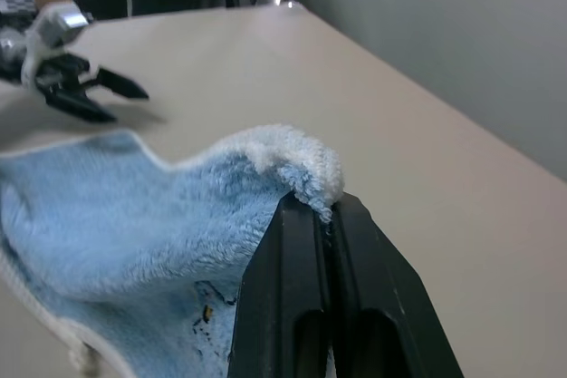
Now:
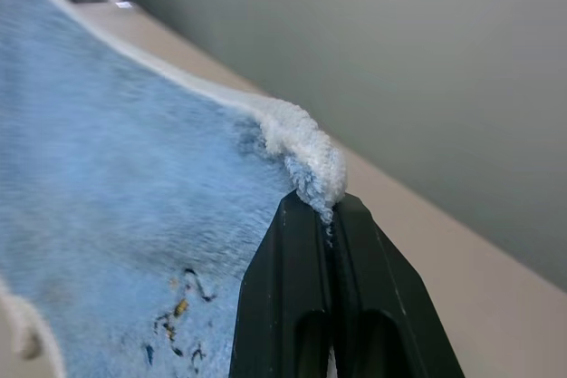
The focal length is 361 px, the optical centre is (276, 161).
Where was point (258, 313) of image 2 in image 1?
on the gripper
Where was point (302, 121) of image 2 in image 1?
moved
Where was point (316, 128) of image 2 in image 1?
moved
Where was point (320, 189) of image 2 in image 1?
moved
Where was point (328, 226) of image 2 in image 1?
on the gripper
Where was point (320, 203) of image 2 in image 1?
moved
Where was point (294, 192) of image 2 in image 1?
on the gripper
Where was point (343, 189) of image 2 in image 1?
on the gripper
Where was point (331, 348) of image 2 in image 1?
on the gripper
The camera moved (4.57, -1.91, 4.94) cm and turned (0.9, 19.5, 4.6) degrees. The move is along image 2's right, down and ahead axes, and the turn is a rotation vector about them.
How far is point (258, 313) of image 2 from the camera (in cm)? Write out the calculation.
Match in image 1: it moves with the camera, so can't triangulate
Estimated depth ≈ 6.2 cm
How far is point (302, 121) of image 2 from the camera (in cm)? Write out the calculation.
Match in image 1: it moved, so can't triangulate
Estimated depth ≈ 9.6 cm
